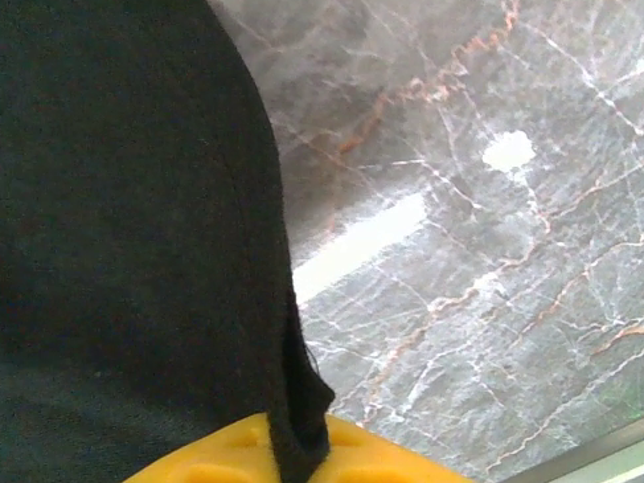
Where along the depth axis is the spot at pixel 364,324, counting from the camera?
Estimated at 14.9 cm.
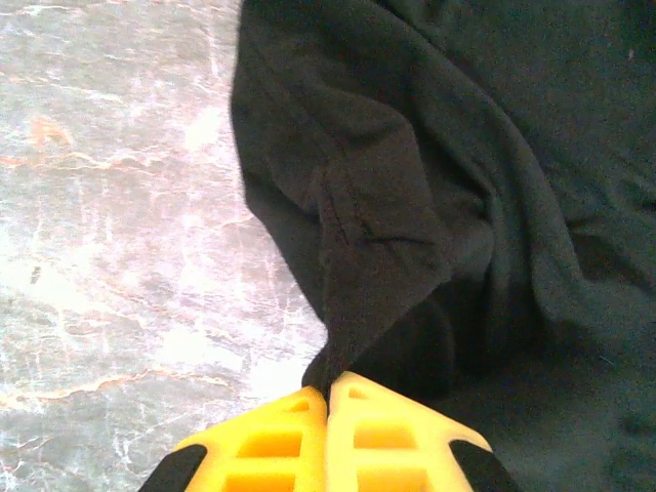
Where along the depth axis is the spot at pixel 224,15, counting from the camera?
Estimated at 18.6 cm.
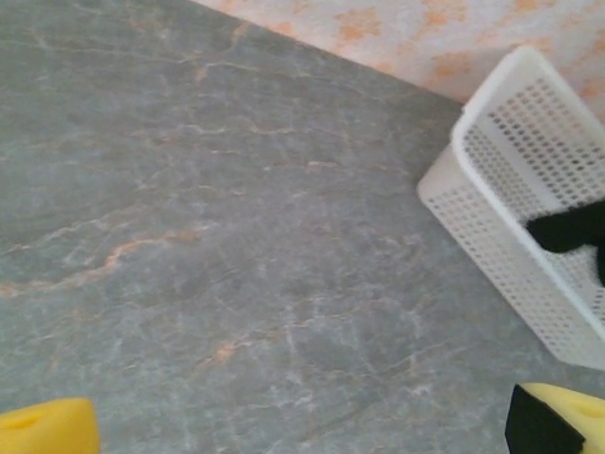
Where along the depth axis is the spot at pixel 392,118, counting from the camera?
Estimated at 60.0 cm.
